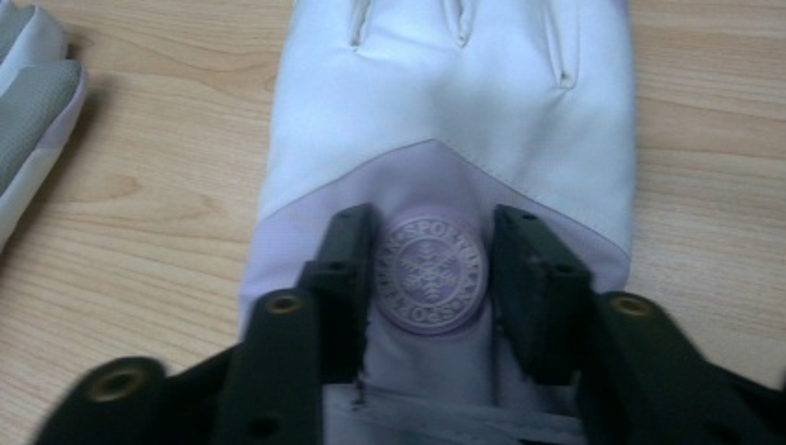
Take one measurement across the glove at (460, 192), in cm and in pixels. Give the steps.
Physical size ≈ 9.1 cm
Opposite edges: (268, 163), (631, 218)
Size in the image = √((631 − 268)² + (218 − 163)²) = 367 px
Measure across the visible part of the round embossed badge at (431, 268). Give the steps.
Physical size ≈ 2.8 cm
Opposite edges: (431, 208), (431, 334)
Size in the image = 334 − 208 = 126 px
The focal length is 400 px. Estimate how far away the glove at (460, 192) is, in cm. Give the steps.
Distance from the camera = focal length × physical size / size in the image = 400 × 9.1 / 367 = 9.9 cm
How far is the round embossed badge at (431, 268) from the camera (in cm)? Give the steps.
Distance from the camera = focal length × physical size / size in the image = 400 × 2.8 / 126 = 8.9 cm
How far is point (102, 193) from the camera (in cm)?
15.6
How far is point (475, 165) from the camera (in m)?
0.094
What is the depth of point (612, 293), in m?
0.070
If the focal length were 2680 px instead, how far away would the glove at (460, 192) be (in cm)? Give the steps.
Distance from the camera = focal length × physical size / size in the image = 2680 × 9.1 / 367 = 66.5 cm
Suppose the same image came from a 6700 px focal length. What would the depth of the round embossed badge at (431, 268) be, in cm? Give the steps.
Distance from the camera = focal length × physical size / size in the image = 6700 × 2.8 / 126 = 148.9 cm
